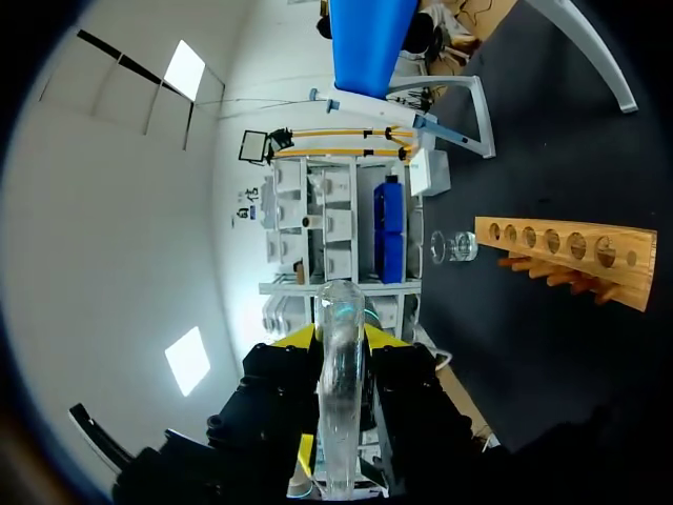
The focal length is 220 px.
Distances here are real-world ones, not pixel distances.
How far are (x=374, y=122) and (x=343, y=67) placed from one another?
2.350m

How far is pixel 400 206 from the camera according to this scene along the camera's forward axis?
5.741ft

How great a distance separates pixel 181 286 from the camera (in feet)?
5.853

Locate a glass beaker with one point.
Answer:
[452,246]

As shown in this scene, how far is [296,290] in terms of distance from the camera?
190.2cm

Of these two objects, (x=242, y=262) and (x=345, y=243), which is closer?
(x=345, y=243)

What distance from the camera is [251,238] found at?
2.414 meters

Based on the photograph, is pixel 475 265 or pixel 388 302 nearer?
pixel 475 265

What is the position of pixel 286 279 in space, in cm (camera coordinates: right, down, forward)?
(-57.7, 36.0, 229.1)

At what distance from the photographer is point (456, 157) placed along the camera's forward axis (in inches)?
16.85

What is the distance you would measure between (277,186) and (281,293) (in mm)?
931

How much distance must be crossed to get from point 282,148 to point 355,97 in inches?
79.45

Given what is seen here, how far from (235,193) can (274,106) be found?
45.37 inches

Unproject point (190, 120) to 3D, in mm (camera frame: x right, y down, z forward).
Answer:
(-1619, -1346, 1701)

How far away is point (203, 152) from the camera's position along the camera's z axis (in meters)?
2.070

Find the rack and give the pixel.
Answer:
(568, 253)

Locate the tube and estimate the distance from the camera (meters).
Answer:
[340, 400], 0.131 meters

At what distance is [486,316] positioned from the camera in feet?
1.092

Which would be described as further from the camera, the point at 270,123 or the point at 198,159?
the point at 270,123

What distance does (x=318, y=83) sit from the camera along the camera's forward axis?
2.164 metres
